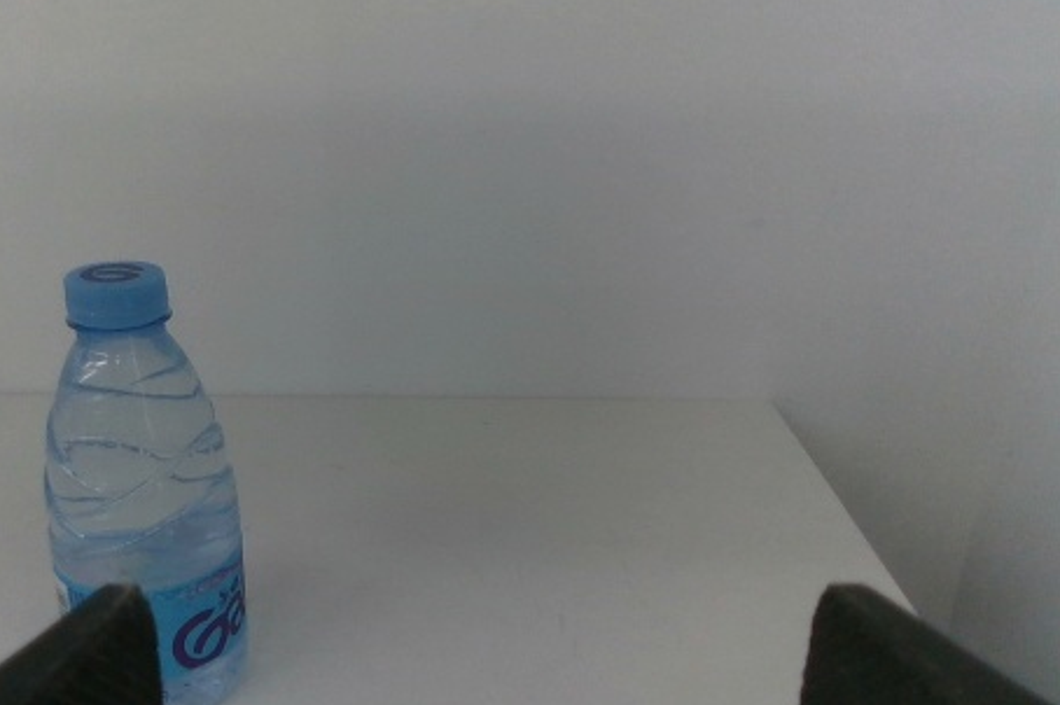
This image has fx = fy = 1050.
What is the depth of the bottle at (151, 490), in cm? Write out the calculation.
Actual size ~ 6.2 cm
Endpoints: (48, 502), (234, 482)
Apparent size = sqrt((234 - 48)**2 + (502 - 482)**2) = 187 px
Depth = focal length * actual size / apparent size = 1050 * 6.2 / 187 = 34.8 cm
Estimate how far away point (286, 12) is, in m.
0.557
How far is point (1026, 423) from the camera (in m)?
0.620
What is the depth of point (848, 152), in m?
0.589
